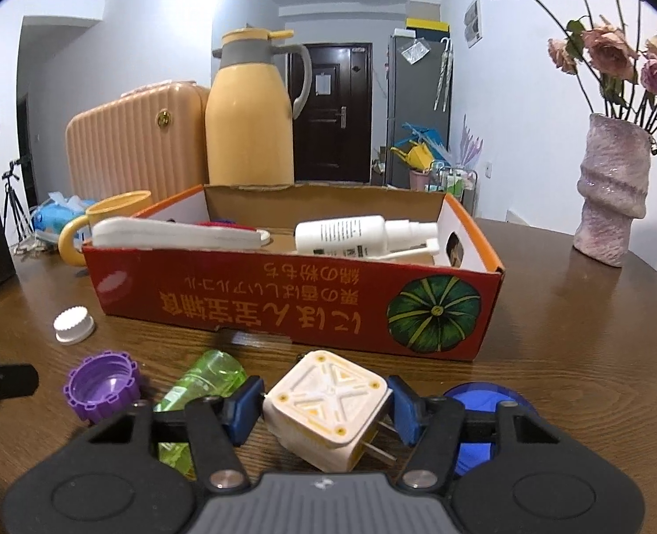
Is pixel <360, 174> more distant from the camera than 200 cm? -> yes
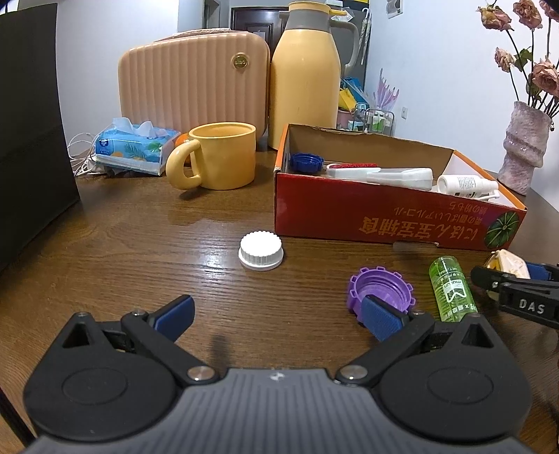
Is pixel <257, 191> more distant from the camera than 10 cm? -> yes
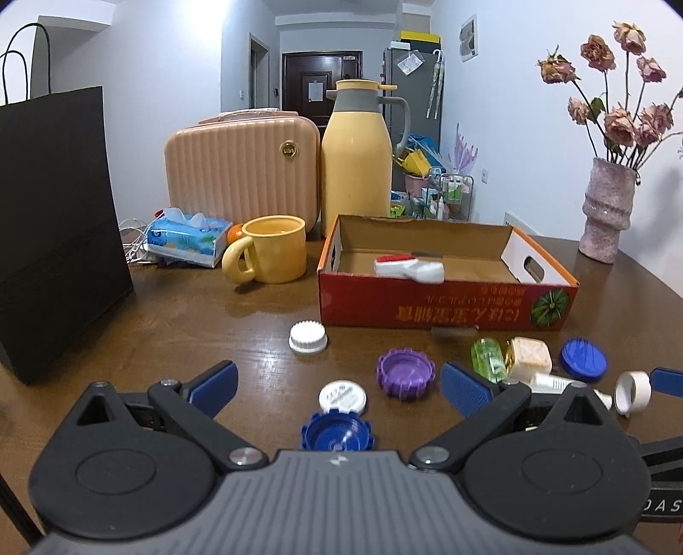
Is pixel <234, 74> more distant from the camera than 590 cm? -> no
